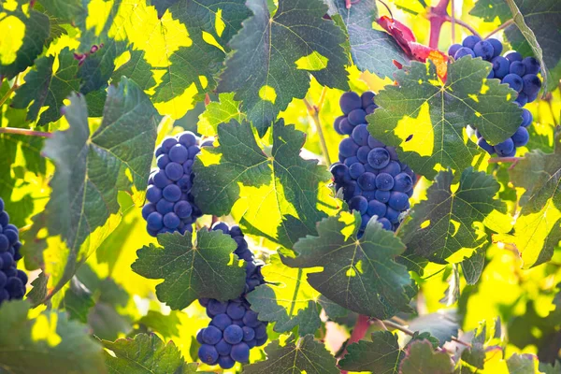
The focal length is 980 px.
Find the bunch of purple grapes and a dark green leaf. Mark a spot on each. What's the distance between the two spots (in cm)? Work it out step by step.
Bunch of purple grapes: pixel (234, 316), depth ≈ 88.4 cm
Dark green leaf: pixel (443, 115), depth ≈ 84.6 cm
Difference across the image ≈ 25.6 cm
Depth difference = 88.4 - 84.6 = 3.8 cm
Straight-line distance = √(difference across the image² + depth difference²) = √(25.6² + 3.8²) = 25.9 cm
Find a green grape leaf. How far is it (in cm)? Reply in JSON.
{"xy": [96, 173], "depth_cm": 76.4}
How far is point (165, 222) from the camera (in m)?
0.854
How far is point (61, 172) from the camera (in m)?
0.714
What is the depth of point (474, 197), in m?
0.830
